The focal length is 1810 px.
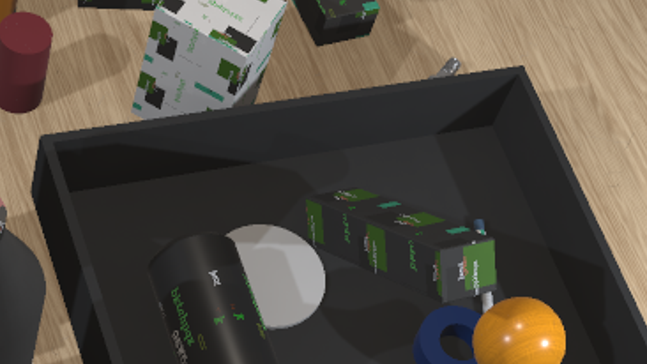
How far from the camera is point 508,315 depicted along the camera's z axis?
1314mm

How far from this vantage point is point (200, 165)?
1.417 metres

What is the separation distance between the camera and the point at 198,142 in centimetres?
138.8

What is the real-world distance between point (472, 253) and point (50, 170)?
312mm

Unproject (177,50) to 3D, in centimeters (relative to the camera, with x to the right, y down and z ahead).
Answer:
(-10.9, -9.9, 136.3)

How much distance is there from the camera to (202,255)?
4.269 ft

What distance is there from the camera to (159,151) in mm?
1380

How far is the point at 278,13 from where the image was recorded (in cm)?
136.3

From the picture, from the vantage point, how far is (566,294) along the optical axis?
1.438 meters

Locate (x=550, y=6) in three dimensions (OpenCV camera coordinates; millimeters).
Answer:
(203, -157, 1616)

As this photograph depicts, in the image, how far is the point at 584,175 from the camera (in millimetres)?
1515
